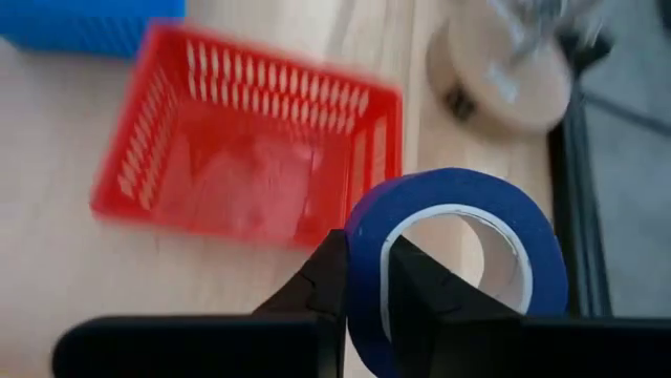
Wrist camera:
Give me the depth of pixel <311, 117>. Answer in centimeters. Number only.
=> 24.9
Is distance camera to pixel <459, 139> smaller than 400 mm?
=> Yes.
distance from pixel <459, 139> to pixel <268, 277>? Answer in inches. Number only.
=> 7.9
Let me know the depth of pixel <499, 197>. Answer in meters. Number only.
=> 0.098
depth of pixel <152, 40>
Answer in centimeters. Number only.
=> 18.0
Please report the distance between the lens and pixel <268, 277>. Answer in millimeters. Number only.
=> 215
